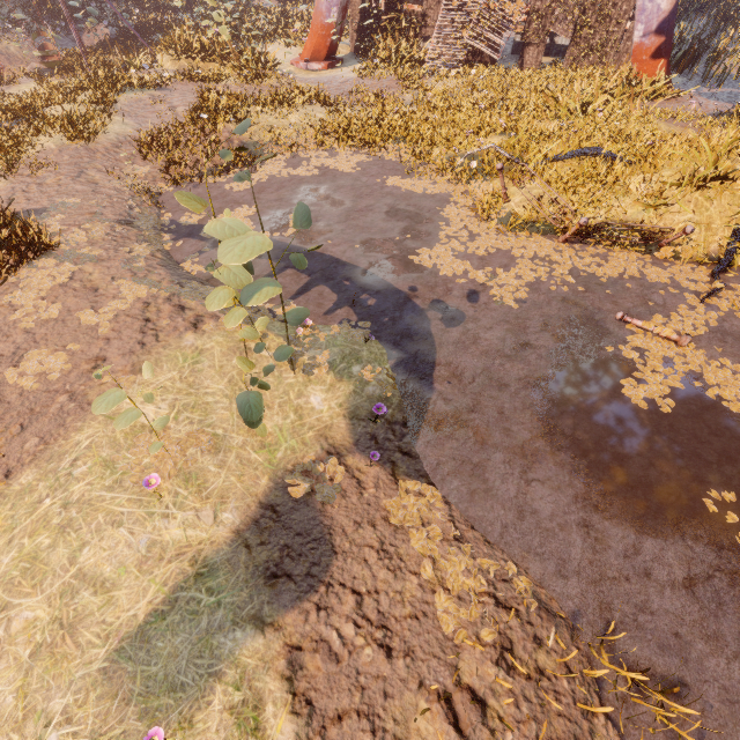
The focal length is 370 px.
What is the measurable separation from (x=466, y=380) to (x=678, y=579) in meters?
3.31

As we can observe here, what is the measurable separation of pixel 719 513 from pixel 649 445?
3.30 feet

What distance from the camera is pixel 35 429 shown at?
461 cm

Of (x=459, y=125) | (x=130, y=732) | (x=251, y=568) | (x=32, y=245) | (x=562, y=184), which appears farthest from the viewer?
(x=459, y=125)

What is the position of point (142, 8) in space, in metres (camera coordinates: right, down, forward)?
(-17.59, -27.97, 28.64)

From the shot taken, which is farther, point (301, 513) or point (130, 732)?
point (301, 513)

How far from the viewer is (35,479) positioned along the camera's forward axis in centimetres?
418

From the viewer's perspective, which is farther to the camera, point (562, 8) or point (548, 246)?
point (562, 8)

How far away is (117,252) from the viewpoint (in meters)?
7.38

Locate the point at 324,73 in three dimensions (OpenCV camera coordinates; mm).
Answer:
(-2268, -14729, 18375)

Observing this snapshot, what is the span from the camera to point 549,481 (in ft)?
15.5

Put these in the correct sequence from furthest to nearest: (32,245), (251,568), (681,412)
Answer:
(32,245), (681,412), (251,568)

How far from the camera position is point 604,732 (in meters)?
3.18

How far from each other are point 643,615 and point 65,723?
5.22 m

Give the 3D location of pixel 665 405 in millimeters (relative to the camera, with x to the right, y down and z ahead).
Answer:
(4395, 525, 5504)

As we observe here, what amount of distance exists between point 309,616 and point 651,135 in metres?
14.6

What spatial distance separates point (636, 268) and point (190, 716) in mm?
9902

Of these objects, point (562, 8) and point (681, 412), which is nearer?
point (681, 412)

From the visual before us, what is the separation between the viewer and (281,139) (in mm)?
12336

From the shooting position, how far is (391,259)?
8.05 meters

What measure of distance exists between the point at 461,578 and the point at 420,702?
1.09 meters

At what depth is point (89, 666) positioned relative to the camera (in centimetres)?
308

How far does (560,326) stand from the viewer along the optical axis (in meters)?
6.65
